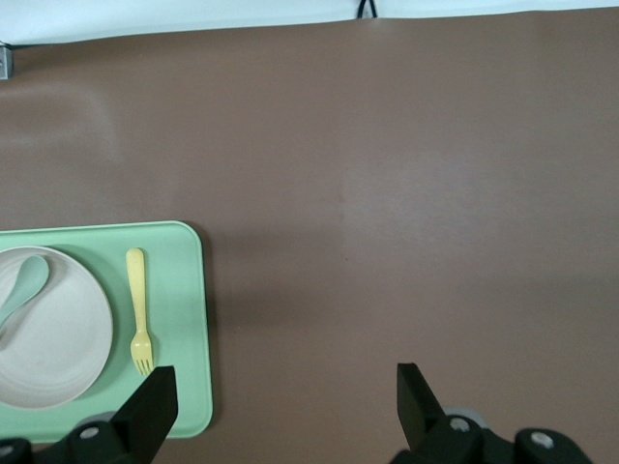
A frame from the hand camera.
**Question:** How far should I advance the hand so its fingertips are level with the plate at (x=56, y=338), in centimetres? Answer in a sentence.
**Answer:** The along-axis distance from the fingertips to the plate at (x=56, y=338) works out to 29.2 centimetres.

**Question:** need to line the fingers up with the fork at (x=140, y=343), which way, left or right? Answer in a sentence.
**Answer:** In this image, the fork at (x=140, y=343) sits on the gripper's left.

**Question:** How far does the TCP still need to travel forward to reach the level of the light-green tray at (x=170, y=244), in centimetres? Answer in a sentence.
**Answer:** The fingertips would come level with the light-green tray at (x=170, y=244) after a forward move of 29.8 centimetres.

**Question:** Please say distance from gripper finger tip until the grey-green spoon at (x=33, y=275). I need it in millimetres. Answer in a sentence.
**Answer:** The straight-line distance between the gripper tips and the grey-green spoon at (x=33, y=275) is 431 millimetres.

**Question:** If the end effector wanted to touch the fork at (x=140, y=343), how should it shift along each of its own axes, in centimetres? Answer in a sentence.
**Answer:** Shift 19.6 centimetres to the left, 10.8 centimetres down and 28.3 centimetres forward.

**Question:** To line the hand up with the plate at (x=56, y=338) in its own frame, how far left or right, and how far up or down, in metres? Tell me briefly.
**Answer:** Go 0.306 metres to the left and 0.106 metres down.

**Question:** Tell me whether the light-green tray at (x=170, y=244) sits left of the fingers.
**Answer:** Yes.

